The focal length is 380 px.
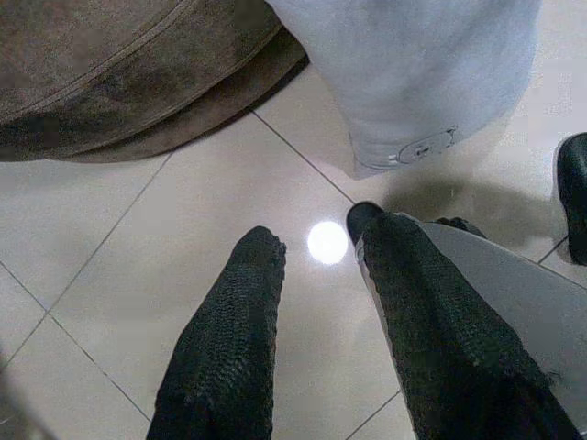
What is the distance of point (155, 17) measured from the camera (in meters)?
0.285

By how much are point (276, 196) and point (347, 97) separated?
0.280 m

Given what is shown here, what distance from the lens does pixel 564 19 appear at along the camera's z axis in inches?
20.99

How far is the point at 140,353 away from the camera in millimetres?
701

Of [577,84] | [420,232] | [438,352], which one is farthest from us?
[577,84]

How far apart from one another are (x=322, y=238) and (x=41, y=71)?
44.2cm

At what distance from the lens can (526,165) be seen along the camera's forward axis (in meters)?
0.566

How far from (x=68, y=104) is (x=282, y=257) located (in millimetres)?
313

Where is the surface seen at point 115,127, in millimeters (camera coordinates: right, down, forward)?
(-190, -98, 394)

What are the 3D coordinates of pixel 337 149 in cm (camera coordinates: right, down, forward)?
(7.3, -11.4, 60.8)

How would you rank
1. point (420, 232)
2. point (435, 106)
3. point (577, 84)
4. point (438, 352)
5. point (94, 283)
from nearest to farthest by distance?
point (438, 352) < point (420, 232) < point (435, 106) < point (577, 84) < point (94, 283)

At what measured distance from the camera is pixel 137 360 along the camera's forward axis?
704mm

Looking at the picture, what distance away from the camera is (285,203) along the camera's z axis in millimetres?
630

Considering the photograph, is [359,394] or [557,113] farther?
[359,394]

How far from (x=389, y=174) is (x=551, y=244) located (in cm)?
27.3

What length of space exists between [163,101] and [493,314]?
1.276 feet

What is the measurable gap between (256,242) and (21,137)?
1.220ft

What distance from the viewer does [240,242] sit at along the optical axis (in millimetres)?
94

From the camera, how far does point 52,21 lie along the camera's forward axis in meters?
0.273

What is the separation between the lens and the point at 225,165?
64.1 cm

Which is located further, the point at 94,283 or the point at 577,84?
the point at 94,283

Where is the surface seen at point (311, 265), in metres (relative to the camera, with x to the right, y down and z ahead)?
(0.031, 0.078, 0.631)

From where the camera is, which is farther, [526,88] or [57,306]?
[57,306]
